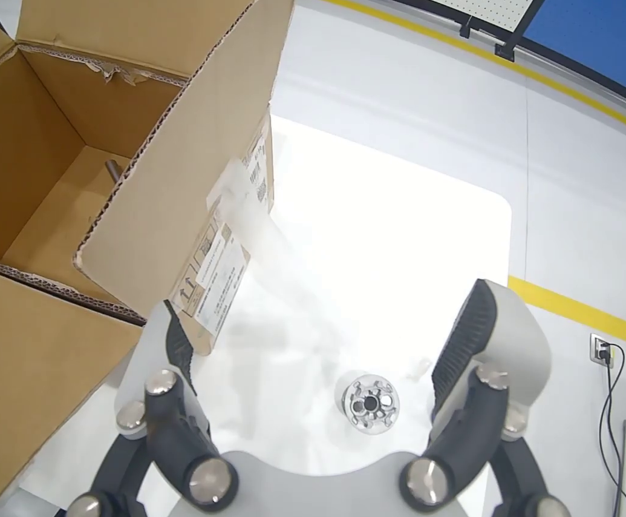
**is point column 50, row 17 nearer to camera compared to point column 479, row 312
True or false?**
false

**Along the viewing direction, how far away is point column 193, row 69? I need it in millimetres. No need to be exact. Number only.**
295

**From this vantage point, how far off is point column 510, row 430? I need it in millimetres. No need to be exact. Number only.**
71

